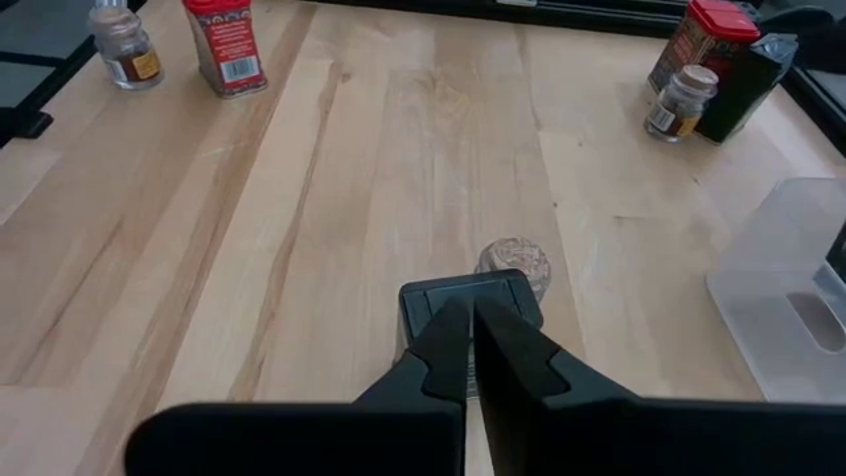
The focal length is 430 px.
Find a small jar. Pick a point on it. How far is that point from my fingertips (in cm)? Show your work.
Where the fingertips would meet: at (467, 312), depth ~ 10.9 cm
Small jar: at (122, 40), depth ~ 34.9 cm
Ahead = object depth - fingertip depth = 34.9 - 10.9 = 24.0 cm
Right of the fingertips ~ -26.1 cm
Down from the fingertips ~ -18.3 cm
Straight-line distance = sqrt(ahead**2 + right**2 + down**2) = sqrt(24.0**2 + (-26.1)**2 + (-18.3)**2) = 39.9 cm
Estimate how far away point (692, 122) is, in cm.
38.5
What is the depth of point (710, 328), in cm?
27.8
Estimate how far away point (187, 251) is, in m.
0.277
